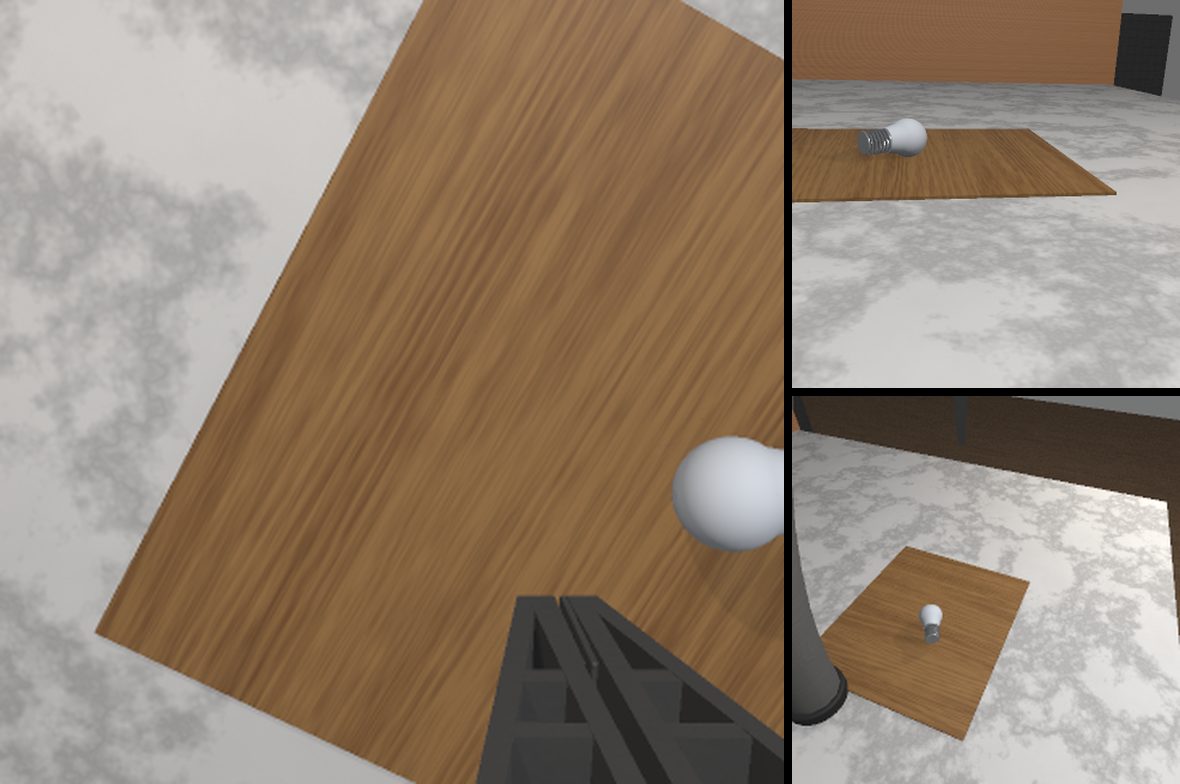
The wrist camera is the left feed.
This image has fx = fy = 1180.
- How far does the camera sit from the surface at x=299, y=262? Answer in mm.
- 427mm.
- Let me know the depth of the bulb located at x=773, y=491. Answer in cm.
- 42.1cm.
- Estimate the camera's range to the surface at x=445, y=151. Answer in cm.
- 42.1cm.
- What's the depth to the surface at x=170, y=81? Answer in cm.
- 41.1cm.
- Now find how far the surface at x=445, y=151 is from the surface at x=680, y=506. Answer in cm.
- 15.2cm.
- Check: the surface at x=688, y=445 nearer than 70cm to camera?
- Yes.
